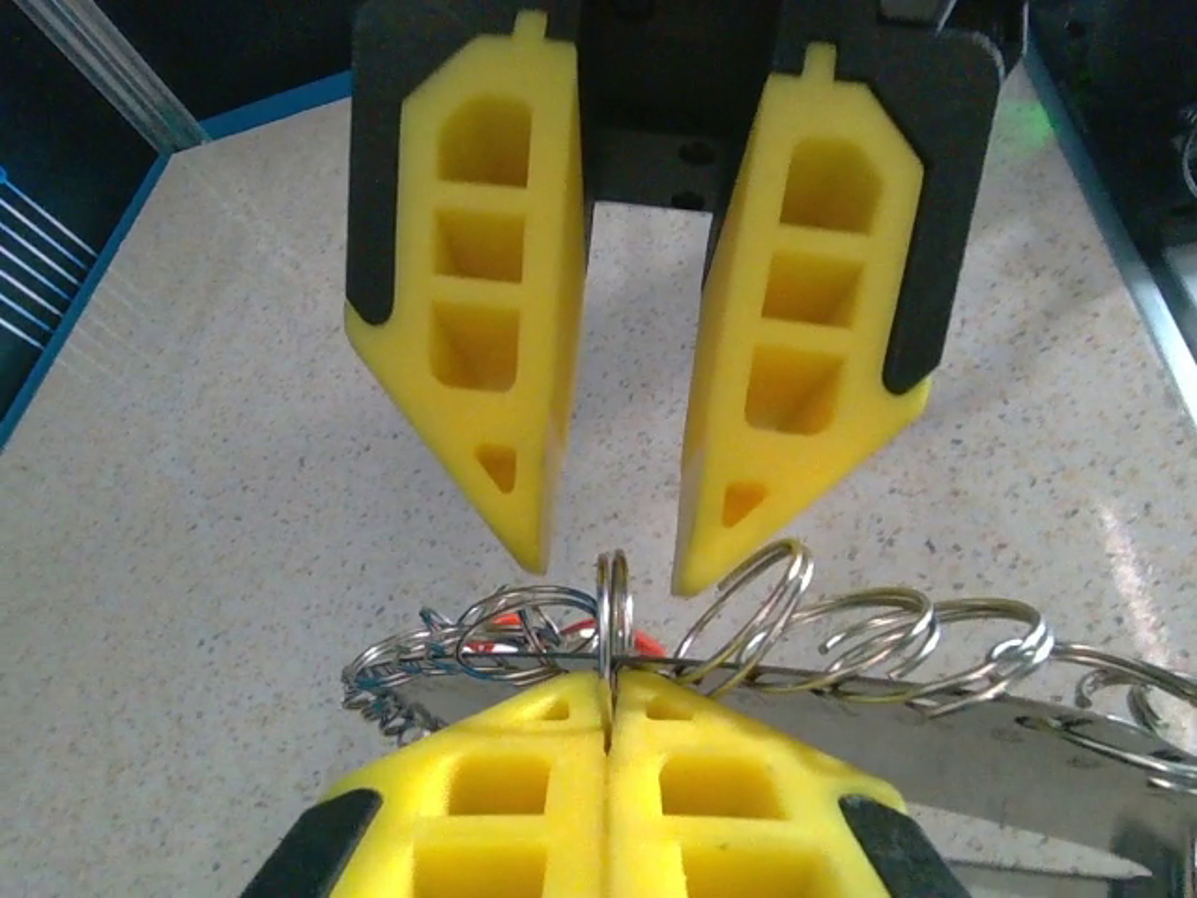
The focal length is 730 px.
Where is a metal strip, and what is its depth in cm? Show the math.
Location: (163, 120)
Edges: (95, 85), (133, 48)
Size in the image = √((133 - 95)² + (85 - 48)²) = 53 px
Real size ≈ 5.0 cm
Depth = focal length × real size / size in the image = 730 × 5.0 / 53 = 68.9 cm
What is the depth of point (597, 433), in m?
0.36
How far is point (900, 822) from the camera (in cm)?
5.9
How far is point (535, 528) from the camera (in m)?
0.09
